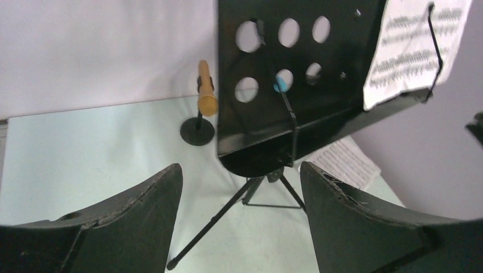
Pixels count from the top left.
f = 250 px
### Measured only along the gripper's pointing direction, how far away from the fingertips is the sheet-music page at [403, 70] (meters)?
0.22 meters

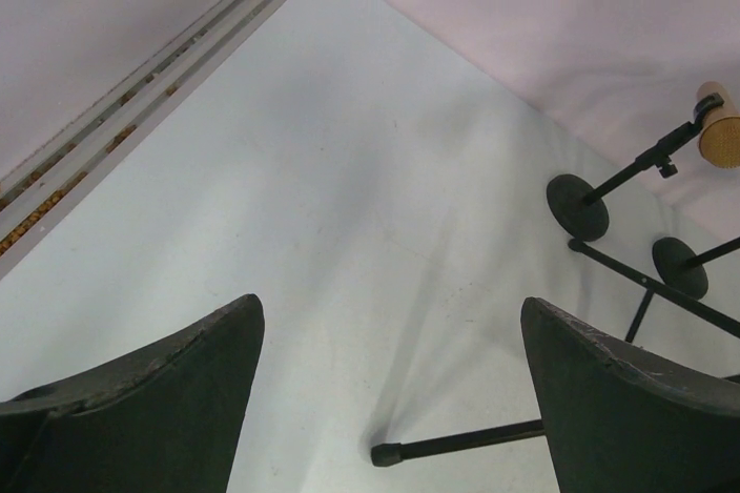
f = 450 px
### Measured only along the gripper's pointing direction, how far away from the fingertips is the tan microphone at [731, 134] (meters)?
0.28 meters

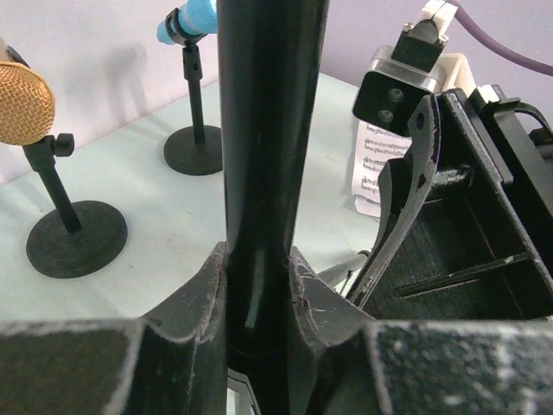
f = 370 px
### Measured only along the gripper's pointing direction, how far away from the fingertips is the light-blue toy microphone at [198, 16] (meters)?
0.31 meters

